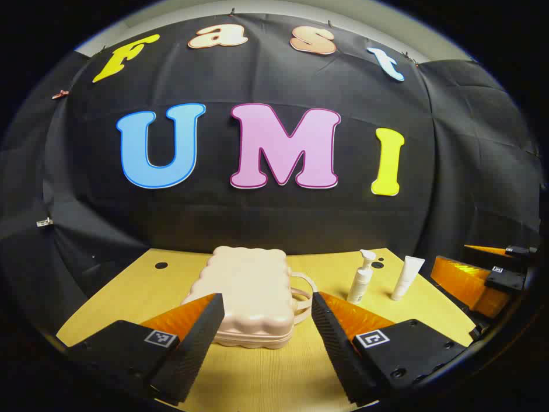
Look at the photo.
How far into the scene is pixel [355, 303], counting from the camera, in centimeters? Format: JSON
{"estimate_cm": 43.3}
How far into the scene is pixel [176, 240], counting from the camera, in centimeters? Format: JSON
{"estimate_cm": 65.6}
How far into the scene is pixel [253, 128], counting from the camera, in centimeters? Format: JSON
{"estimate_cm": 54.6}
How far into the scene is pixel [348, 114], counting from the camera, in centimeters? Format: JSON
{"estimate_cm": 58.0}
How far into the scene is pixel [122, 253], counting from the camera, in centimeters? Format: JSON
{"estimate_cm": 62.4}
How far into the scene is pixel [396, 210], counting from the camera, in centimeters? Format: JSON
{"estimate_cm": 72.3}
